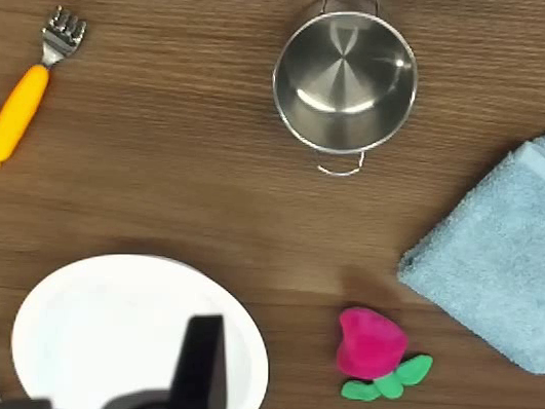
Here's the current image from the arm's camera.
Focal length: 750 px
[request] width of the metal pot? Answer in cm.
[reply] roughly 10.0 cm
[request] How long would a straight line from the metal pot @ column 345, row 81 to the white bowl @ column 106, row 323 be? Answer in cm.
[reply] roughly 29.9 cm
[request] Quick check: how far is the orange-handled fork @ column 20, row 107 from the tulip plush toy @ column 373, row 344? Answer in cm.
[reply] roughly 34.3 cm
